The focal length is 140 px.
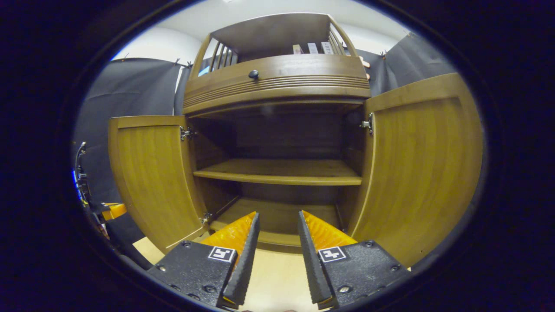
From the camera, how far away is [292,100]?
0.953 feet

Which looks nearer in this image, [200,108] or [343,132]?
[200,108]

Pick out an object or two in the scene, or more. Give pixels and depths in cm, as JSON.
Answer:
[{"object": "brown wooden shoe cabinet", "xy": [277, 82], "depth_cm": 28.3}, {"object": "round knob", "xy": [253, 75], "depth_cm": 27.7}]

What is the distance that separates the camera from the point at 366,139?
10.95 inches

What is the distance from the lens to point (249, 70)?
11.58 inches

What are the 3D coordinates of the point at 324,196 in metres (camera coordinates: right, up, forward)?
(0.230, -0.215, 0.649)

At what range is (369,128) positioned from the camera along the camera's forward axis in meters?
0.252

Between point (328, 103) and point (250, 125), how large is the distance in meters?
0.449

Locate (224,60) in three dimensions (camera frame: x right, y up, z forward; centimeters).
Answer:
(-29.4, 61.1, 53.0)

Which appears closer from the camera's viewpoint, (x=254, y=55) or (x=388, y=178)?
(x=388, y=178)

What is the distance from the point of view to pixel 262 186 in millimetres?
726

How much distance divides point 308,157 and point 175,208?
584 mm

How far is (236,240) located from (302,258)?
0.508 meters

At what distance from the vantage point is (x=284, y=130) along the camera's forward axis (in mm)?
619

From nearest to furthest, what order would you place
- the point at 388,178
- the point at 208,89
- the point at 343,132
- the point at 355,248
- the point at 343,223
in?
the point at 355,248 → the point at 388,178 → the point at 208,89 → the point at 343,223 → the point at 343,132

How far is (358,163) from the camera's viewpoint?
34.2 centimetres

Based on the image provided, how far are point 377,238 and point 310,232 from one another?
0.753 feet

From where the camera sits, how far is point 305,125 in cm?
59.1
